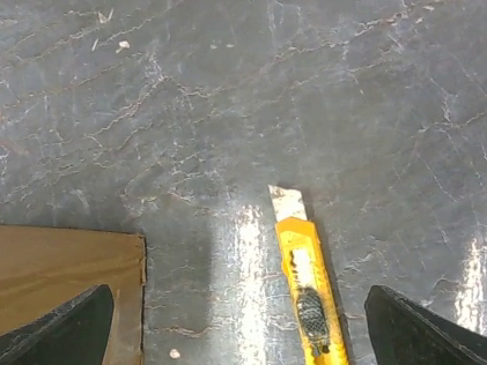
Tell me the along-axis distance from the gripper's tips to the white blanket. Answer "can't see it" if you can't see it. can't see it
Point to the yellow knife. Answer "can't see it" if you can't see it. (318,335)
